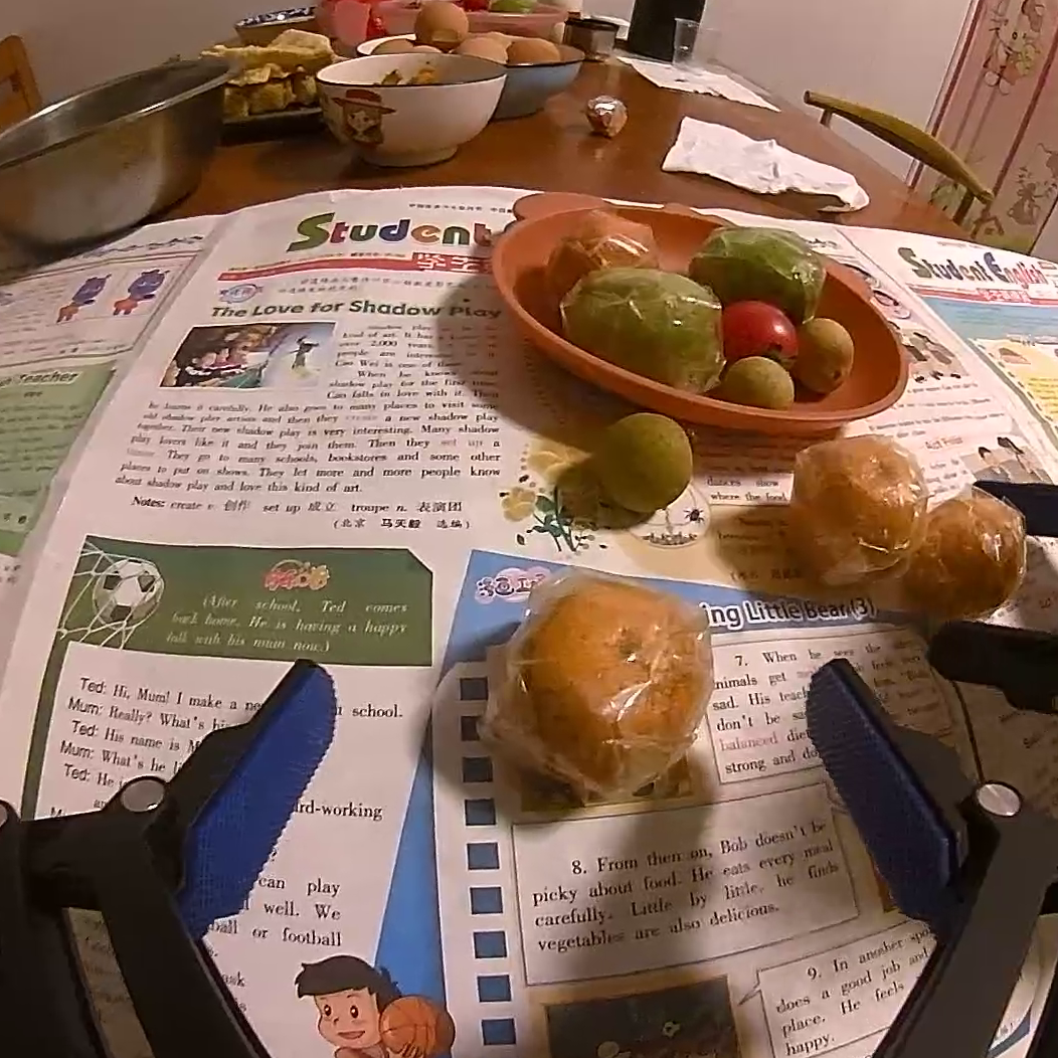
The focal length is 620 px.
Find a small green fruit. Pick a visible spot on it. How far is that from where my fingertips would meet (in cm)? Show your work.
Where the fingertips would meet: pixel (566, 666), depth ≈ 13.1 cm
Small green fruit: pixel (644, 455), depth ≈ 15.8 cm
Forward = object depth - fingertip depth = 15.8 - 13.1 = 2.7 cm
Right of the fingertips ≈ 2.0 cm
Down from the fingertips ≈ -4.7 cm
Distance = √(forward² + right² + down²) = √(2.7² + 2.0² + (-4.7)²) = 5.8 cm
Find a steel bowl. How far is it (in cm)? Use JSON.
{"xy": [118, 150], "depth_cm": 20.3}
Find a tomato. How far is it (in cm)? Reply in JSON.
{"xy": [755, 327], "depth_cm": 19.9}
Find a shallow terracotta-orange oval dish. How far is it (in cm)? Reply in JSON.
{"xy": [520, 254], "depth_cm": 22.0}
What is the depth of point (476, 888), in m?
0.10
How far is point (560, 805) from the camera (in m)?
0.12
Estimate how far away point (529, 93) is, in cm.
38.6
